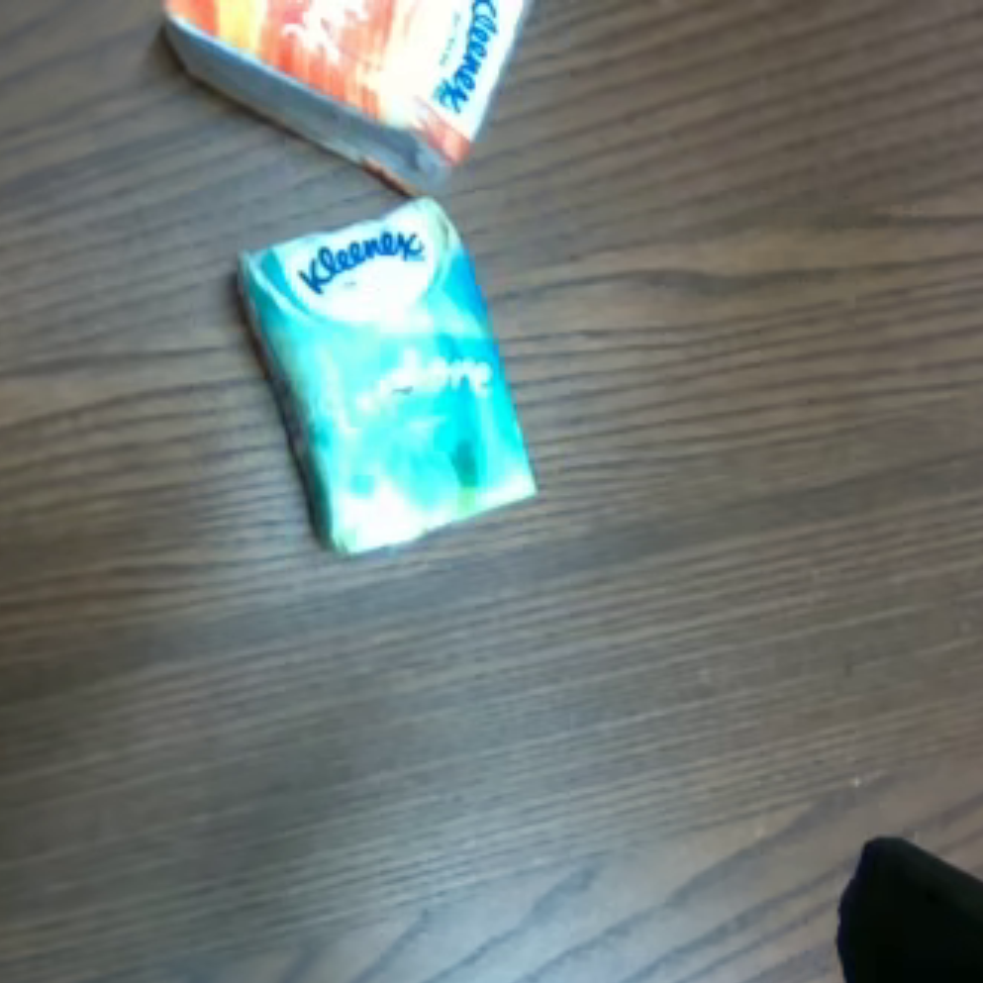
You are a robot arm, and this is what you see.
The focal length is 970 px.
Q1. Fingertips: closer than 9 cm to the orange box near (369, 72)?
A1. No.

